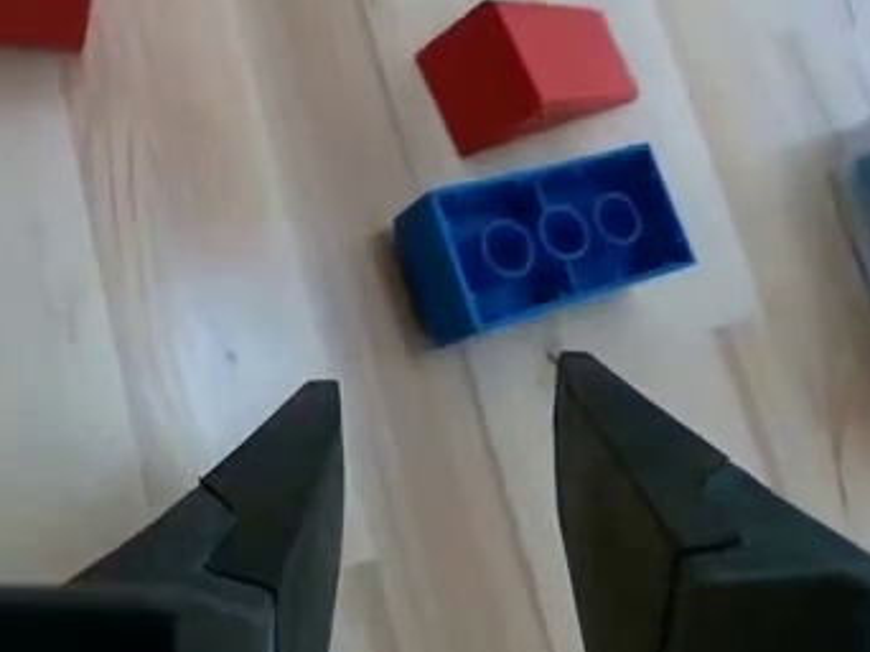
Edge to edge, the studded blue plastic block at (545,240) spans 31 millimetres.
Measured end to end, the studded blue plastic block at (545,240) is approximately 67 millimetres.
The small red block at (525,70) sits 191 millimetres from the camera.
